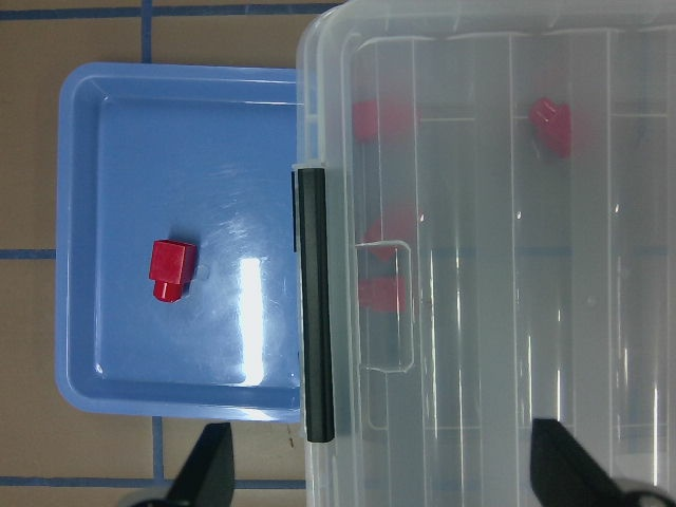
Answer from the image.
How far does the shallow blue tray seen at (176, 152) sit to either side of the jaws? 17.7 centimeters to the left
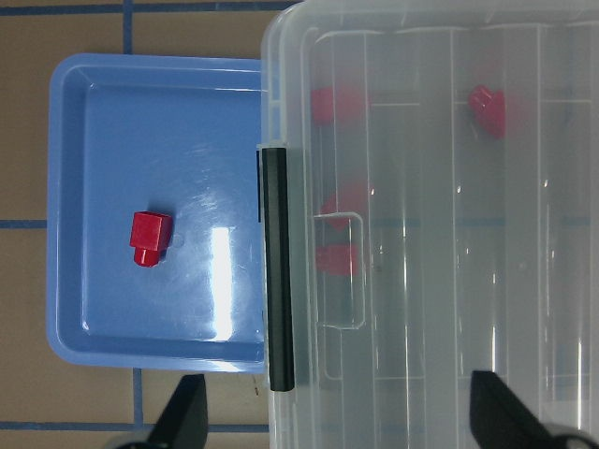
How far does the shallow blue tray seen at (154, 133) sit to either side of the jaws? 17.8 centimeters to the left
